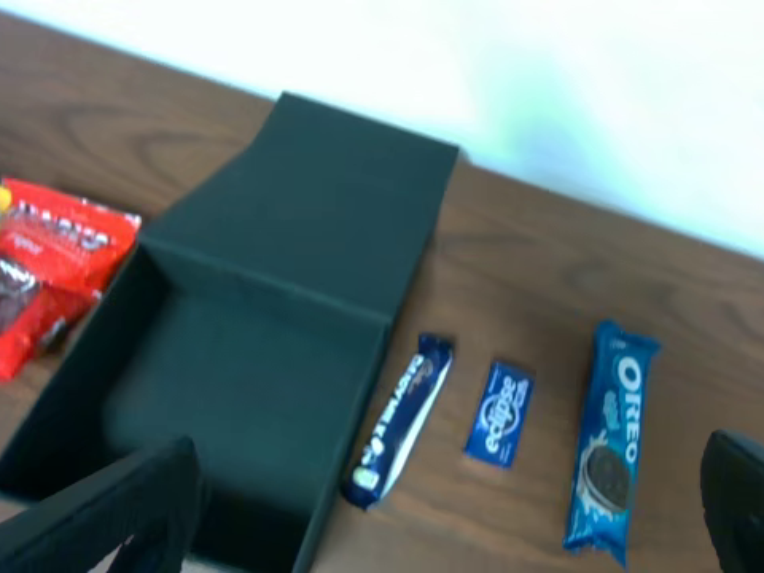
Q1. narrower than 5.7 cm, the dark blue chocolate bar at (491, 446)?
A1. Yes.

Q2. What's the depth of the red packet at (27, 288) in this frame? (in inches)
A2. 15.6 in.

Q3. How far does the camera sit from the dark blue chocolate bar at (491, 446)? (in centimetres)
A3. 41.0 cm.

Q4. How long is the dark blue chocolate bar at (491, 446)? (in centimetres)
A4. 7.9 cm.

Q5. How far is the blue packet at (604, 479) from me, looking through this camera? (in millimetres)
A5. 392 mm.

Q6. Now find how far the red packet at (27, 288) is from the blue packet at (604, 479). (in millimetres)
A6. 468 mm.

